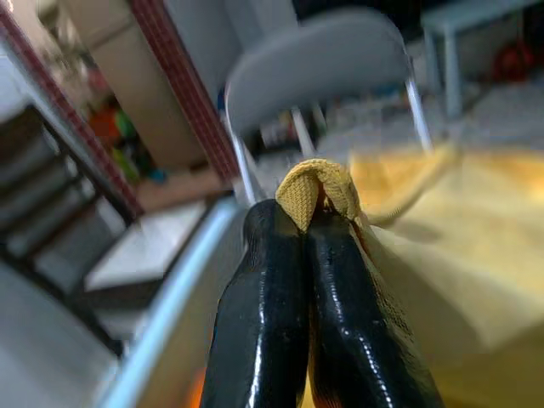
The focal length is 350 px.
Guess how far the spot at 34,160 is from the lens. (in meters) 0.914 m
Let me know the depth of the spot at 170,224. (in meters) 0.945 m
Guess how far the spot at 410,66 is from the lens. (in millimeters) 725 mm
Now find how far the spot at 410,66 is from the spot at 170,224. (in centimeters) 70.7 cm
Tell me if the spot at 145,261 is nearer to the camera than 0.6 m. no
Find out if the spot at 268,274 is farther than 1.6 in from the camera yes
